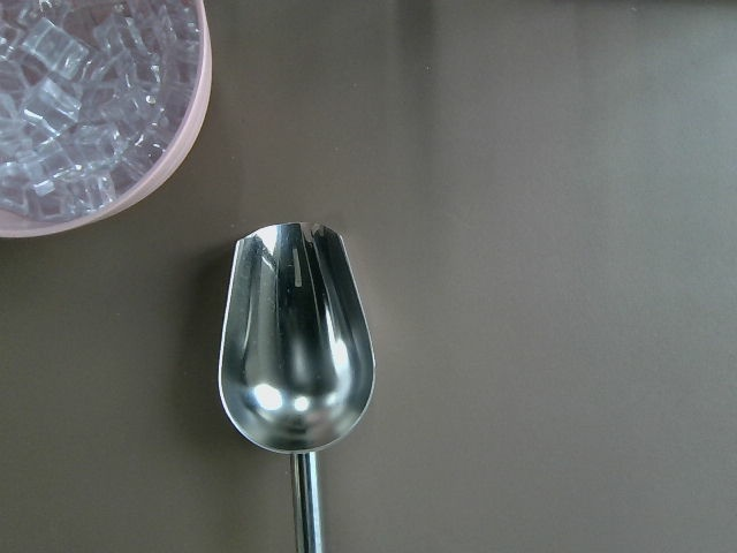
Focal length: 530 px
Say which is more distant from the camera: the spot at x=586, y=438 or the spot at x=40, y=29.
the spot at x=586, y=438
What's the depth to the spot at x=615, y=448? Answer in cm.
~37.8 cm
Where along the depth axis is the spot at x=362, y=535, counting from the camera? Answer in cm.
~37.6 cm
Could you estimate how far the spot at x=363, y=43 is from the camera? Answer in cm.
~36.9 cm
Depth estimate for the spot at x=671, y=110, please. Answer in cm.
~37.2 cm
What's the camera depth reading for the spot at x=628, y=126? Answer in cm.
~37.2 cm
